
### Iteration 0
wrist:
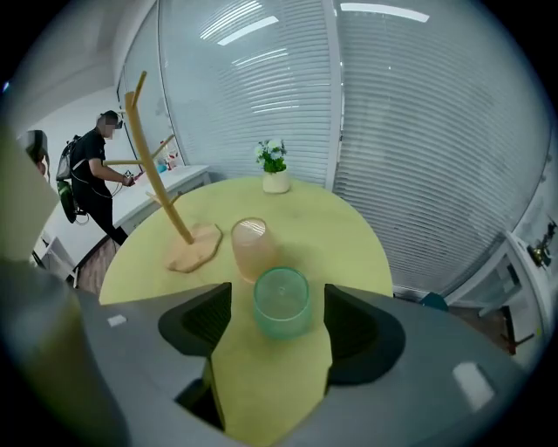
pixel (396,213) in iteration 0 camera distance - 44.3cm
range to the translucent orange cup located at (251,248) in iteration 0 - 16.8cm

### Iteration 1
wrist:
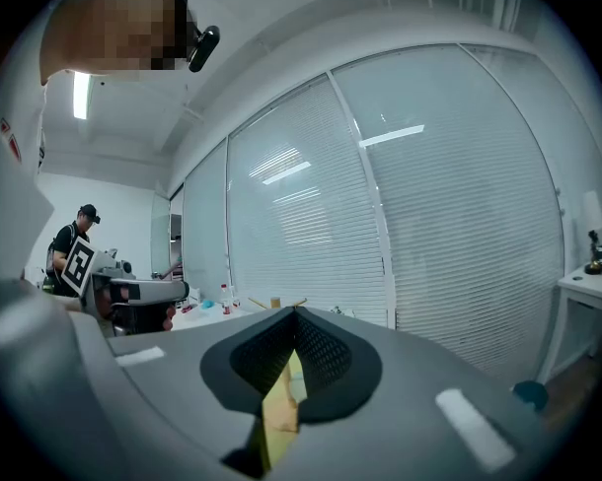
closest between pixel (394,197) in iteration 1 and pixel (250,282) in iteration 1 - pixel (394,197) in iteration 1
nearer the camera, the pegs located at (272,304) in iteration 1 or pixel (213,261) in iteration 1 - the pegs located at (272,304) in iteration 1
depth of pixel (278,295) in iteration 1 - 90.2cm
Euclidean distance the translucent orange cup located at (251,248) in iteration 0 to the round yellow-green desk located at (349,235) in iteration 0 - 22.6cm
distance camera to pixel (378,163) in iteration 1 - 61.0cm
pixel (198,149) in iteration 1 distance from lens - 156.9cm
